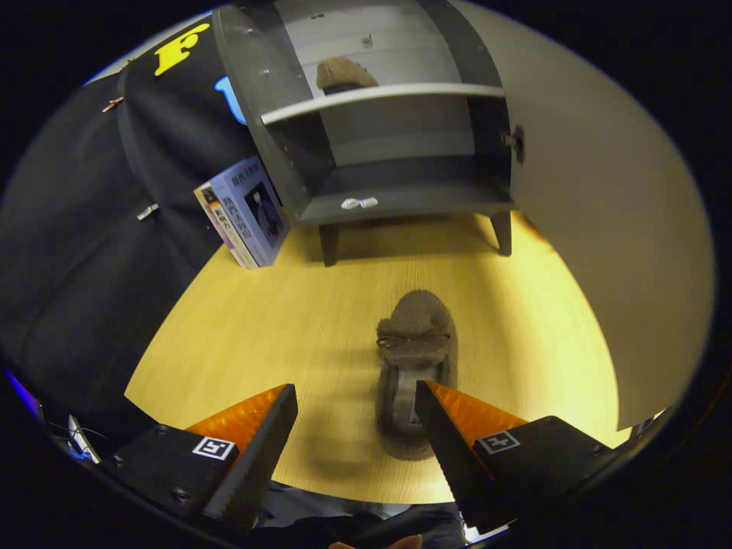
closest to cam between the grey shoe cabinet seen at (387, 152) and the wooden table seen at (258, 335)?
Answer:
The wooden table.
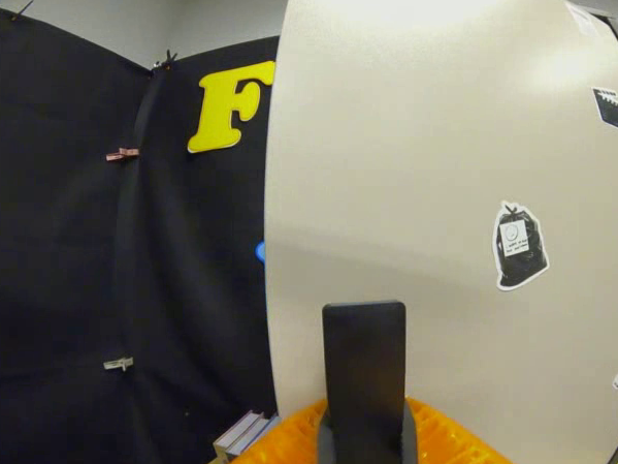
closest to cam between the spot at (189, 219) and the pale shoe cabinet door seen at (447, 182)?
Answer:
The pale shoe cabinet door seen at (447, 182).
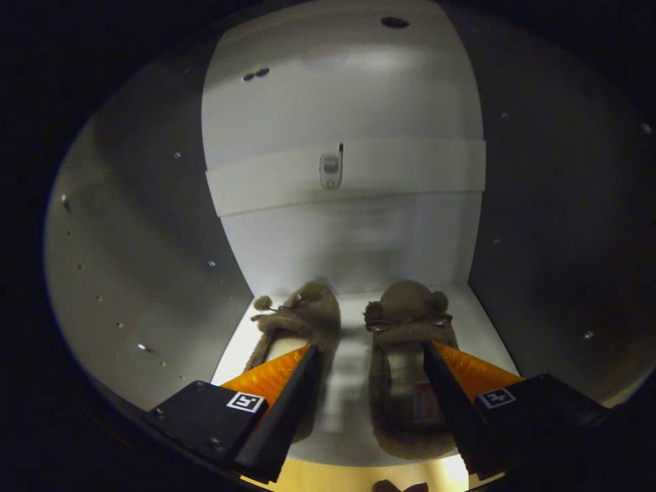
closest to cam between the spot at (486, 103) and the spot at (430, 268)?
Answer:
The spot at (486, 103).
